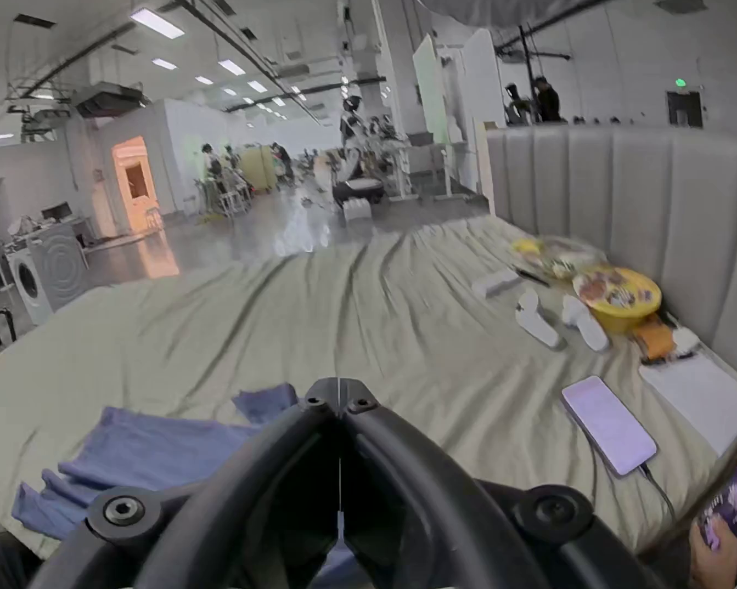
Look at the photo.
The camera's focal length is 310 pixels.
Between point (x=511, y=145) and point (x=190, y=276), the more distant from the lens is point (x=190, y=276).
Of point (x=99, y=212) and point (x=444, y=54), the camera is farther from point (x=99, y=212).
Between point (x=403, y=29) and point (x=151, y=170), the distance is 6.28m.
From the viewpoint of this photo, point (x=356, y=26) is 5.19m away.
The distance between the camera and point (x=151, y=170) comes out to 5.56m.
Point (x=444, y=54) lies at a distance from point (x=356, y=26) of about 3.61m.
